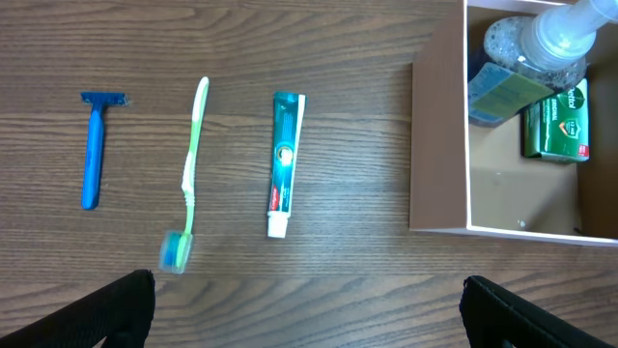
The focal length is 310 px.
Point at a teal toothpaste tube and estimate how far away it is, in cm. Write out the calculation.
Location: (288, 101)
Endpoints: (282, 236), (290, 93)
Span in pixels = sqrt((290 - 282)**2 + (236 - 93)**2) = 143 px
Real span ~ 14.4 cm
Distance from the camera = focal length * real span / span in pixels = 310 * 14.4 / 143 = 31.2 cm
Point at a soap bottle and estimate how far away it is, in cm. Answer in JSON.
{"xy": [526, 66], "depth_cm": 23.4}
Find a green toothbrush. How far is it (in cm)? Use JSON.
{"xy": [177, 245], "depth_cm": 27.8}
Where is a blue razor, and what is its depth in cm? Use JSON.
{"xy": [103, 100], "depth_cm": 30.0}
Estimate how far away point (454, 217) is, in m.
0.227
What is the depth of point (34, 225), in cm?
28.4
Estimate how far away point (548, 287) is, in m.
0.310
